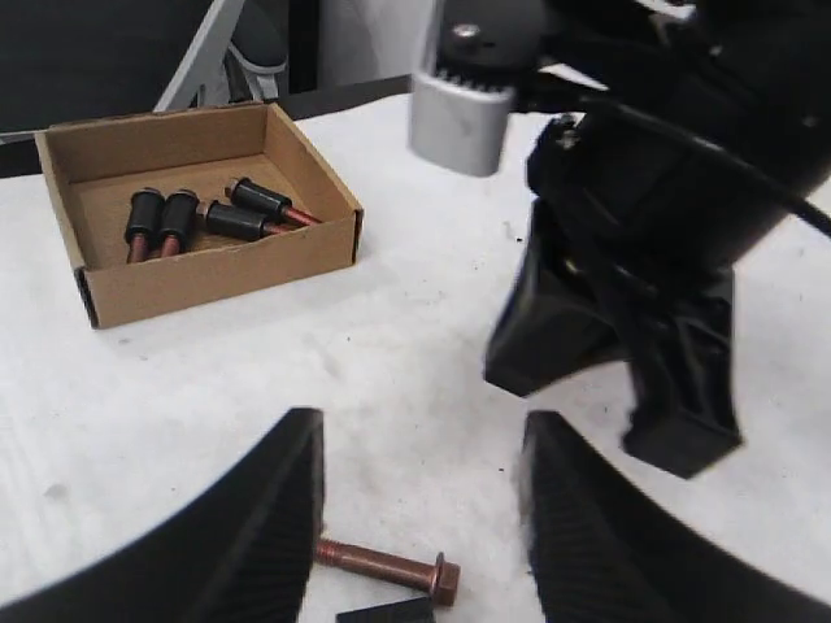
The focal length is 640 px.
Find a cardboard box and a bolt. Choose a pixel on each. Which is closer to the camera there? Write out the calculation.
Cardboard box: pixel (318, 175), depth ≈ 40.7 cm
Bolt: pixel (386, 566), depth ≈ 24.1 cm
Comparison: 24.1 < 40.7
Closer: bolt
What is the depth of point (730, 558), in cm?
7.2
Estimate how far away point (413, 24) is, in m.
1.25
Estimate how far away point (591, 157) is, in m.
0.19
